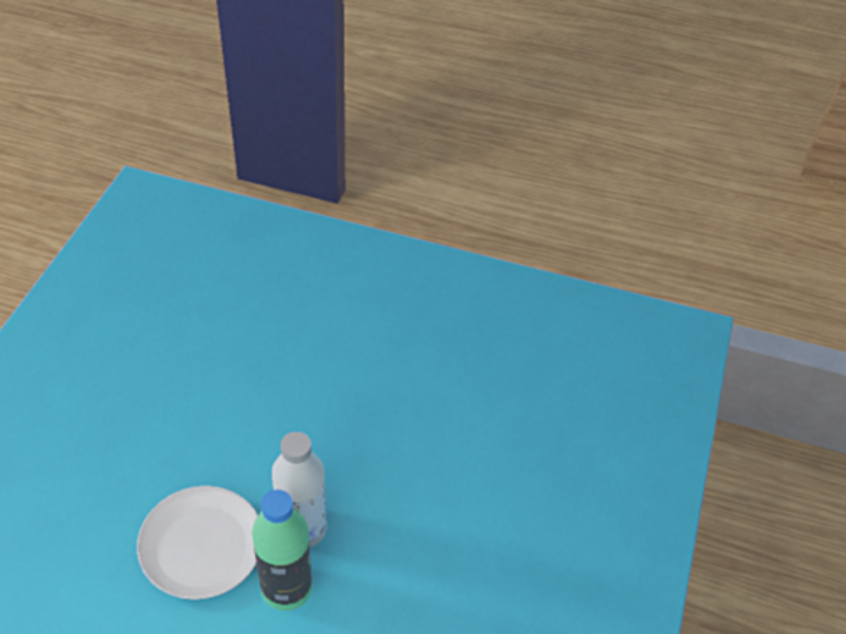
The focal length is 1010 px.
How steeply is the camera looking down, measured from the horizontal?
approximately 49°
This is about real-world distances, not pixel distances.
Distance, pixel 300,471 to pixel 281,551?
approximately 3 inches
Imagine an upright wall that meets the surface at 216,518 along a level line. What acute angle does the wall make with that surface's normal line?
approximately 0°
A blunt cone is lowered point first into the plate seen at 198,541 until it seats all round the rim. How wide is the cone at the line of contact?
approximately 5 inches
